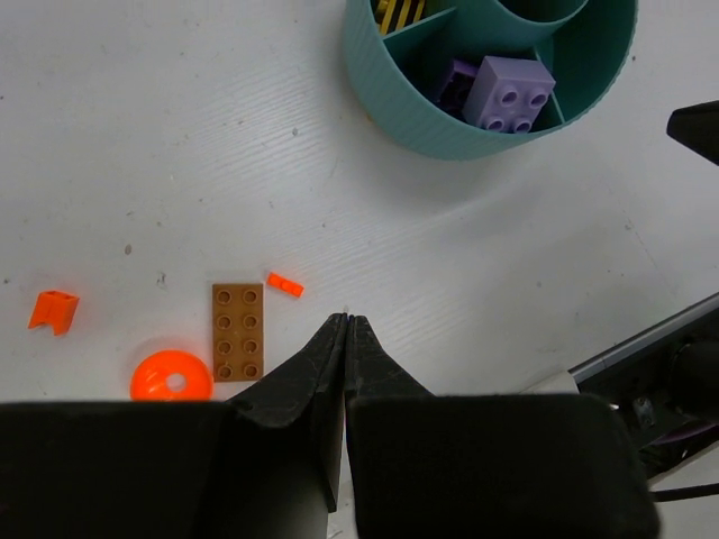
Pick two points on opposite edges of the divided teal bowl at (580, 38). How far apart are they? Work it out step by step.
Real size ≈ 14.4 cm
Opposite edges: (351, 80), (615, 80)
Size in the image = 615 - 351 = 264 px
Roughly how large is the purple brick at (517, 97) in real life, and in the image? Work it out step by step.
Real size ≈ 3.5 cm
Opposite edges: (475, 80), (542, 108)
Size in the image = √((542 - 475)² + (108 - 80)²) = 73 px
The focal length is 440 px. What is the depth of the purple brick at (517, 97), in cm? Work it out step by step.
Depth = focal length · real size / size in the image = 440 · 3.5 / 73 = 21.1 cm
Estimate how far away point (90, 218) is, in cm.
26.8
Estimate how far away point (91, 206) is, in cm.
26.7
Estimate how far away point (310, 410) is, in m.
0.07
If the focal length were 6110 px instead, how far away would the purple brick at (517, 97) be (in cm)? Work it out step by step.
Depth = focal length · real size / size in the image = 6110 · 3.5 / 73 = 292.9 cm
